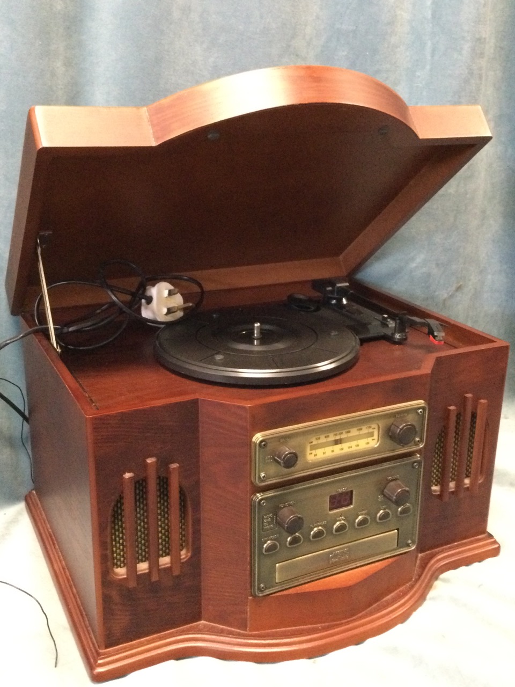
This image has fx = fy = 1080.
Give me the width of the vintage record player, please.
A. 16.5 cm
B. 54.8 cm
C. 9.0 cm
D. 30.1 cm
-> B
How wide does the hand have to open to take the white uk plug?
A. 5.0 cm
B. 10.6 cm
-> A
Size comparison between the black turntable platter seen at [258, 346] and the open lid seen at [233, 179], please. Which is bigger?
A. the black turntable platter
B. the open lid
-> B
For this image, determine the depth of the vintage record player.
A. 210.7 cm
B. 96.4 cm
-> B
